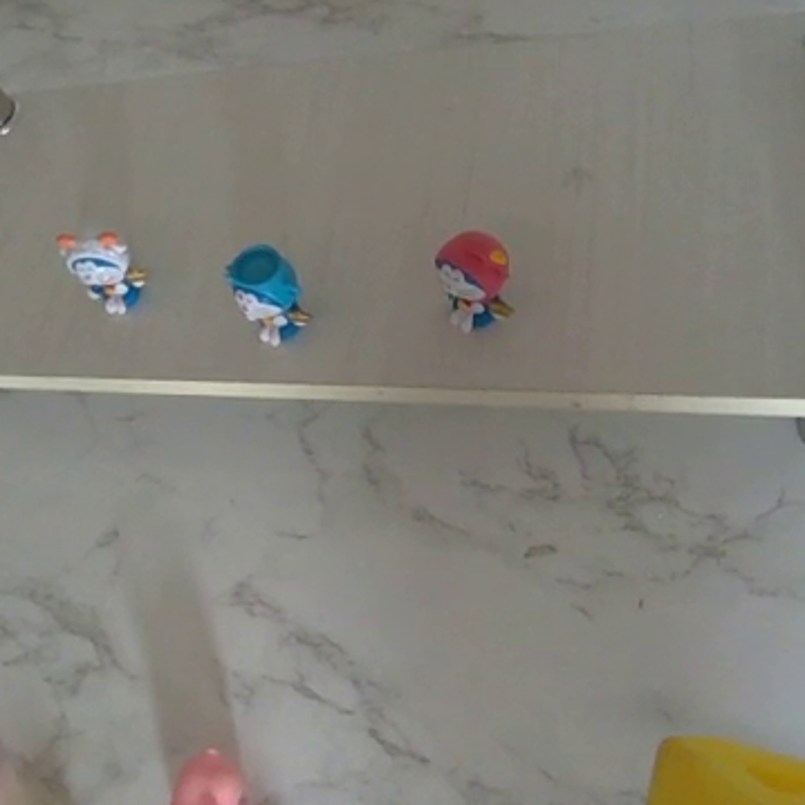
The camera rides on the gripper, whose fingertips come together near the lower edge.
- how much further does the gripper need to advance to be level with the red toy at (472, 279)
- around 277 millimetres
- how far is the whitish-blue toy at (104, 270) away from the gripper tips
- around 362 millimetres
- I need to line up with the red toy at (472, 279). How far sideways?
- right by 62 millimetres
- Approach-axis distance from fingertips to the blue toy at (265, 292), please.
- around 299 millimetres
- Side offset from my fingertips to the blue toy at (265, 292)?
- left by 21 millimetres
